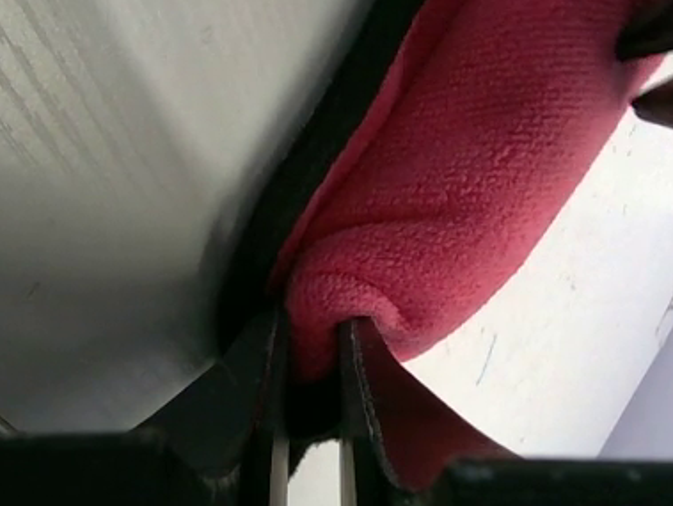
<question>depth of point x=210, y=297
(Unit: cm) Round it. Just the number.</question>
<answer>14</answer>
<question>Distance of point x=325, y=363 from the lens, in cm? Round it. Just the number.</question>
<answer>14</answer>
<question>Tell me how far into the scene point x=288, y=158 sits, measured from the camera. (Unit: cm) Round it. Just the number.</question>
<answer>14</answer>
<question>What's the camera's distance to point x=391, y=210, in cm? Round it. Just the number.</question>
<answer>13</answer>
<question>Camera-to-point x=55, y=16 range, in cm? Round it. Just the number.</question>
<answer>9</answer>
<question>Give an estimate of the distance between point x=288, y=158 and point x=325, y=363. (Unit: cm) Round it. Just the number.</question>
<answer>4</answer>
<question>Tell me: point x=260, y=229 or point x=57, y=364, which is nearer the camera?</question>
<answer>point x=57, y=364</answer>
